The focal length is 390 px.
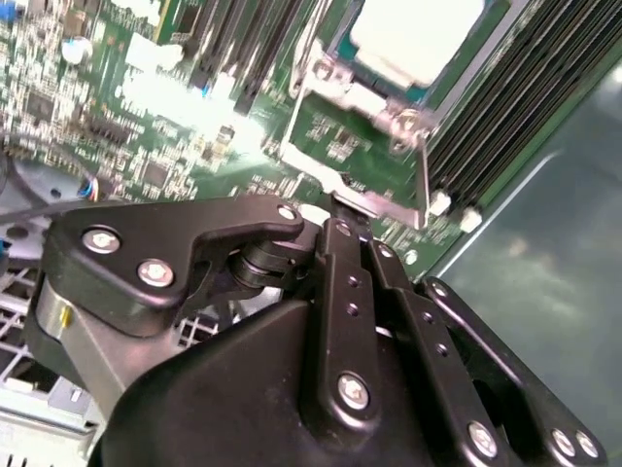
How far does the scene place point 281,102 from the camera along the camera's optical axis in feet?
0.59

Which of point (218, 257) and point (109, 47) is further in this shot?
point (109, 47)

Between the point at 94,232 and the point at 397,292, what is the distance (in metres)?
0.07

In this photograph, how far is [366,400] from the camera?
6.2cm

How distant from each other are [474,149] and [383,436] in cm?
16.0

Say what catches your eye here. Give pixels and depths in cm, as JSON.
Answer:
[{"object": "cpu cover", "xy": [352, 100], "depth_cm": 17.4}]

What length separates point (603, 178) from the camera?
155mm

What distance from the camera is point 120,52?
167 millimetres

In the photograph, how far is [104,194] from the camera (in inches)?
7.88

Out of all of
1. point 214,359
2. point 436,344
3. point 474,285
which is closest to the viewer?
point 214,359

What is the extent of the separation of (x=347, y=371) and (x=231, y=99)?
0.13 metres

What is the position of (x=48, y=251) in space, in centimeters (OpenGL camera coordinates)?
(-4.7, -0.4, -6.9)

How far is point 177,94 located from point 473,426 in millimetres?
172

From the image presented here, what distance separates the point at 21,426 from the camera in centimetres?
17.3

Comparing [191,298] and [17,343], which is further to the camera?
[17,343]

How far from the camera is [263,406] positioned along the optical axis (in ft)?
0.20

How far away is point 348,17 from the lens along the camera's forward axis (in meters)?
0.16

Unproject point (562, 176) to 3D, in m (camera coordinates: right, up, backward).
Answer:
(0.115, 0.025, -0.174)
